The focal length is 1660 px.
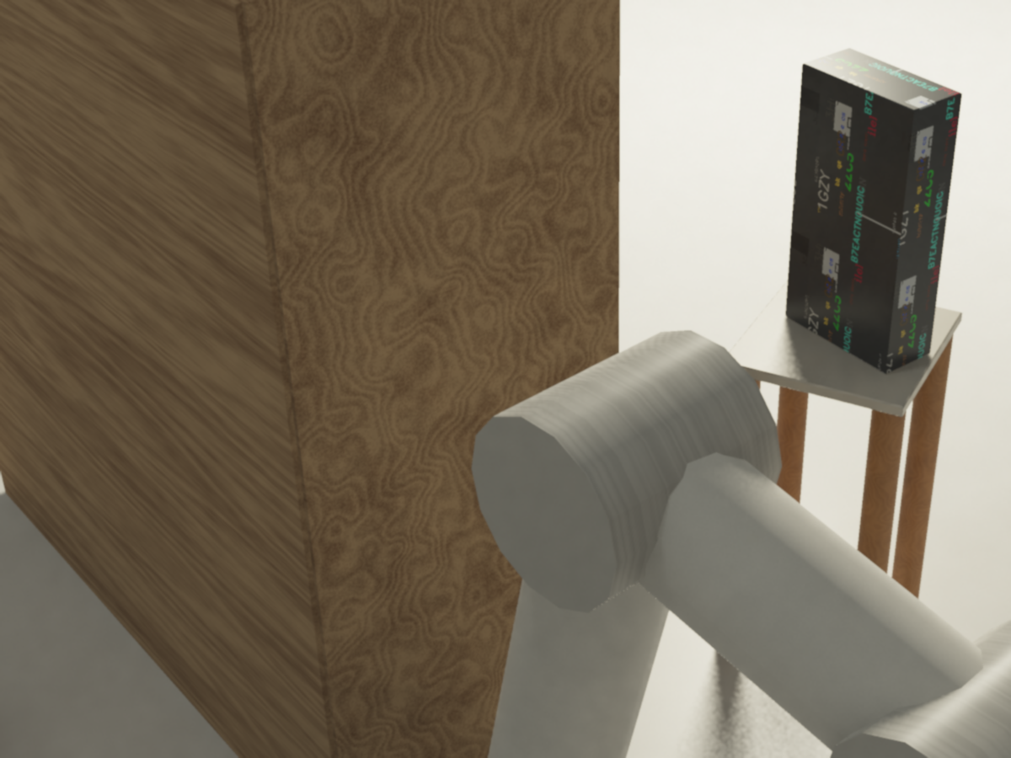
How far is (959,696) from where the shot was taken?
595mm

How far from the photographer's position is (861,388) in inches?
39.82

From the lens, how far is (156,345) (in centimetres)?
94.4

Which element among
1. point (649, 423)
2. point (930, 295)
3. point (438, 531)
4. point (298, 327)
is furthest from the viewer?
point (930, 295)

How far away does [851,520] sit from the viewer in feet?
4.242

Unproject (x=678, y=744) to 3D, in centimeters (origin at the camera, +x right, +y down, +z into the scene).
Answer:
(11.5, 24.2, 109.9)

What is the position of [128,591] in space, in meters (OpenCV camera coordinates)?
(-0.266, 0.150, 1.172)

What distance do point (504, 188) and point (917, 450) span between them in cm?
42.0

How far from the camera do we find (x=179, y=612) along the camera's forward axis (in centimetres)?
109.2

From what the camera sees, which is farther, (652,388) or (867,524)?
(867,524)

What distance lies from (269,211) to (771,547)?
11.30 inches

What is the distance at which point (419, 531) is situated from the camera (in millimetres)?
919

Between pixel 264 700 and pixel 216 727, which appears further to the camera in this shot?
pixel 216 727

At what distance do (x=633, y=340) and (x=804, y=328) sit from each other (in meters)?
0.460

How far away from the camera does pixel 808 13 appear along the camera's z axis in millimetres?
2203

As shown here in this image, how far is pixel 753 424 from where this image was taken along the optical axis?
2.199 ft

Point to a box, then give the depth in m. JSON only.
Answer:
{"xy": [870, 205], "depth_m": 0.982}

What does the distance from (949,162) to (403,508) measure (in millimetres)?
376
